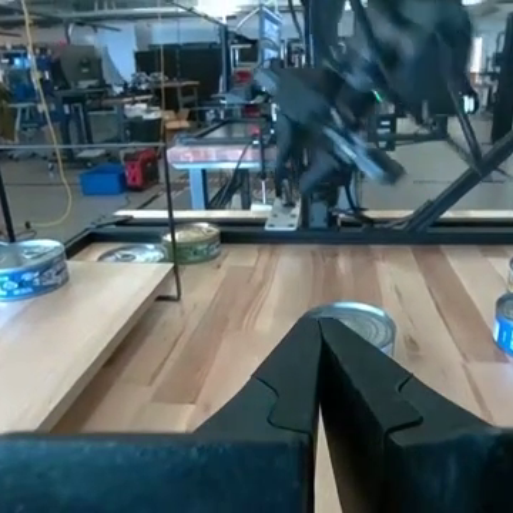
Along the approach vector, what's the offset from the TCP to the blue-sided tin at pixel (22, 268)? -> ~31.7 cm
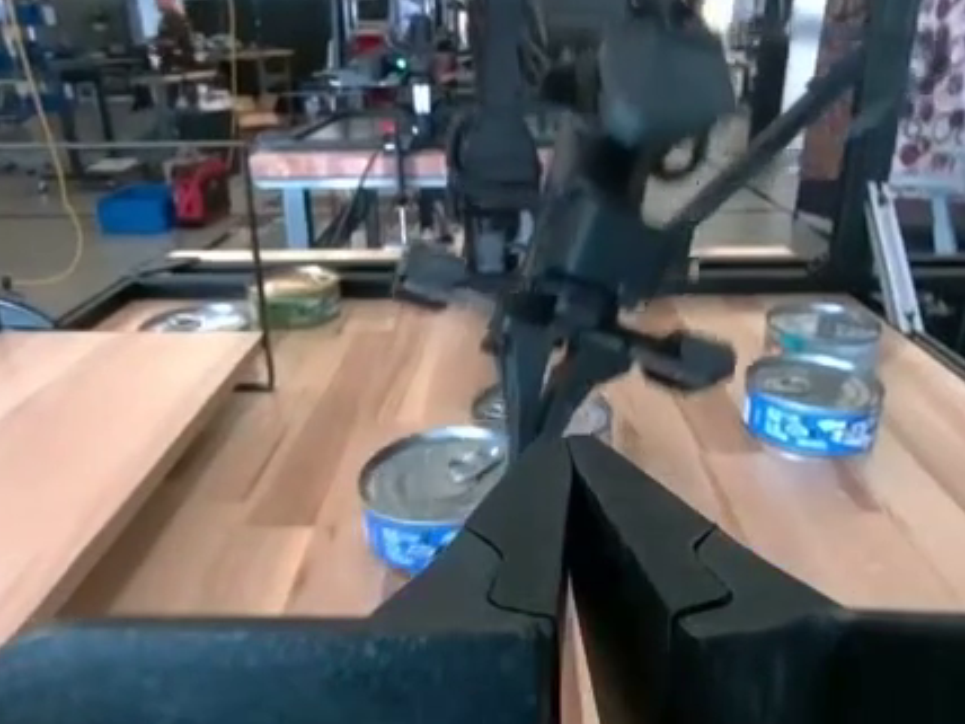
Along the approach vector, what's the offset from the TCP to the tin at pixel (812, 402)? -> ~31.5 cm
